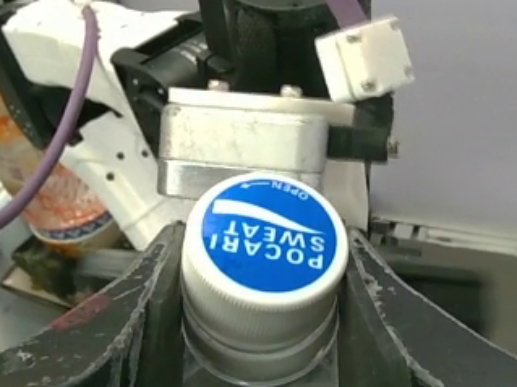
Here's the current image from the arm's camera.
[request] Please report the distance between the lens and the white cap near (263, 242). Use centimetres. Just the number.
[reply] 11.4
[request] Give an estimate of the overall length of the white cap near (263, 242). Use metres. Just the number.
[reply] 0.041
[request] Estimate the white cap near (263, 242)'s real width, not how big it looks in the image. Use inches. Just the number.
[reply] 1.1
